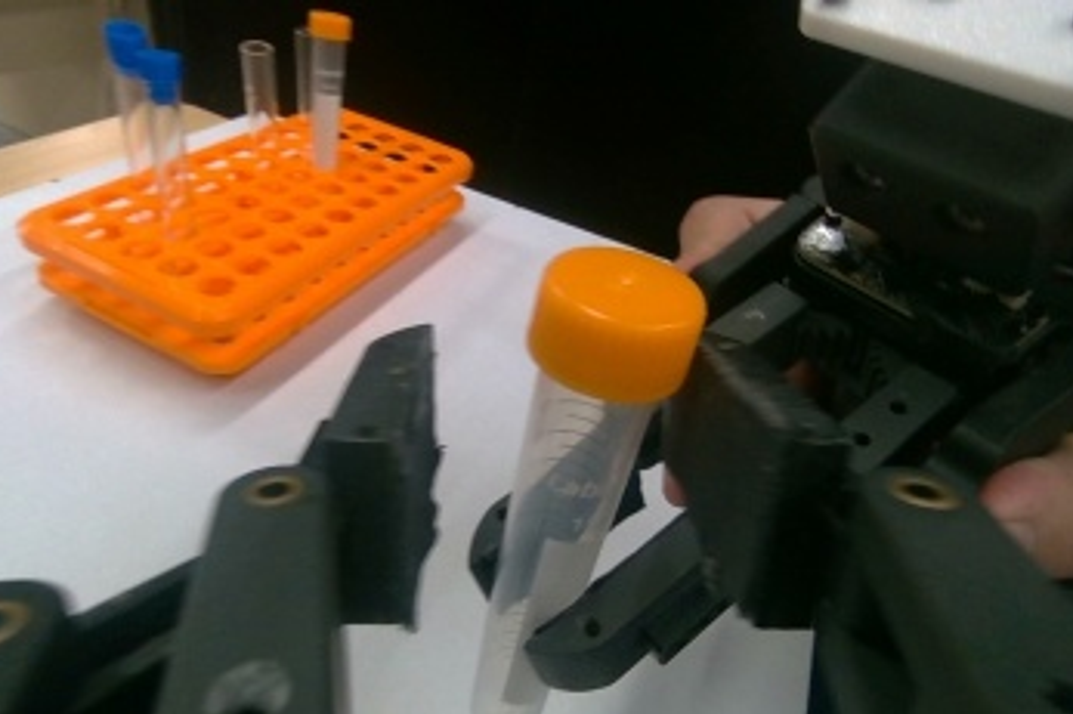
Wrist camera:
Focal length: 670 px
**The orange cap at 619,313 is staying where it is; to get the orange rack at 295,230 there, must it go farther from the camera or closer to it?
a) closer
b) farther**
a

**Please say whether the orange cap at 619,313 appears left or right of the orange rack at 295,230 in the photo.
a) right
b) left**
a

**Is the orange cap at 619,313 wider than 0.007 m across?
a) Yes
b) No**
a

